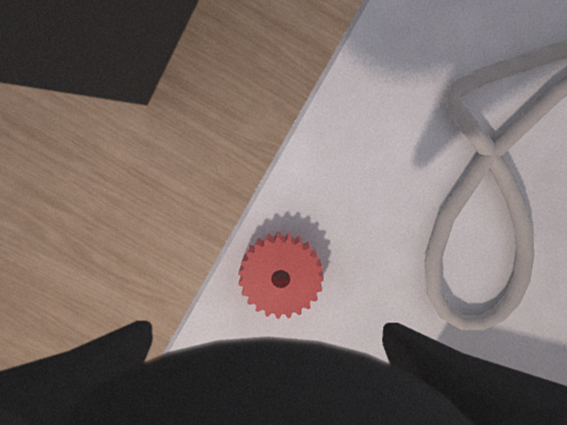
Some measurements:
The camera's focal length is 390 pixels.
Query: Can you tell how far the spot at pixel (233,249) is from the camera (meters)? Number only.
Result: 0.169
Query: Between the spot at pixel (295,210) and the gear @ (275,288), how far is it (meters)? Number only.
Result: 0.033
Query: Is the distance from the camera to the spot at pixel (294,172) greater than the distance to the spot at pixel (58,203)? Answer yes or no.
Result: no
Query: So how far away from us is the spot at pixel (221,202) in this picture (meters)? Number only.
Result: 1.051
